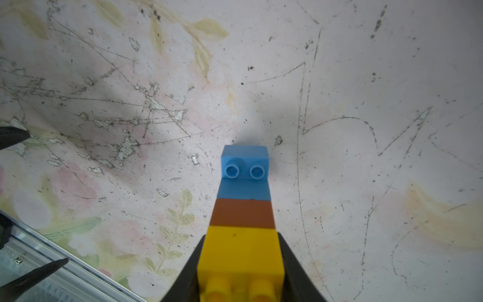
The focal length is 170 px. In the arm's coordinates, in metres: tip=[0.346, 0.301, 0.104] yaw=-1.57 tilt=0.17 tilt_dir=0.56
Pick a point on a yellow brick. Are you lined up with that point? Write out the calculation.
Yellow brick: pixel (241, 250)
Where the gripper would land: (248, 171)
Gap right in the picture: about 0.003 m
Gap up in the picture: about 0.017 m, after correcting for the viewing angle (in raw pixels, the point is below the landing spot)
Picture right, in the arm's axes = (cos(yaw), sin(yaw)) = (cos(-1.57), sin(-1.57)) = (0.001, -1.000)
Picture up, in the arm's axes = (-sin(yaw), cos(yaw)) = (1.000, 0.001)
Move = gap right * picture right + gap up * picture up = 0.003 * (0.001, -1.000) + 0.017 * (1.000, 0.001) = (0.017, -0.003) m
New position = tip + move = (0.346, 0.301) + (0.017, -0.003) = (0.363, 0.298) m
Distance to move = sqrt(0.017^2 + (-0.003)^2) = 0.017 m
Lined up (within 0.02 m)? 0.017 < 0.02, so yes
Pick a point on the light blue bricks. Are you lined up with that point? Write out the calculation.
Light blue bricks: pixel (244, 167)
Where the gripper would land: (248, 171)
Gap right in the picture: about 0.001 m
Gap up in the picture: about 0.031 m
Picture right, in the arm's axes = (cos(yaw), sin(yaw)) = (cos(-1.57), sin(-1.57)) = (0.001, -1.000)
Picture up, in the arm's axes = (-sin(yaw), cos(yaw)) = (1.000, 0.001)
Move = gap right * picture right + gap up * picture up = 0.001 * (0.001, -1.000) + 0.031 * (1.000, 0.001) = (0.031, -0.001) m
New position = tip + move = (0.346, 0.301) + (0.031, -0.001) = (0.377, 0.300) m
Distance to move = sqrt(0.031^2 + (-0.001)^2) = 0.031 m
Lined up (within 0.02 m)? 0.031 >= 0.02, so no
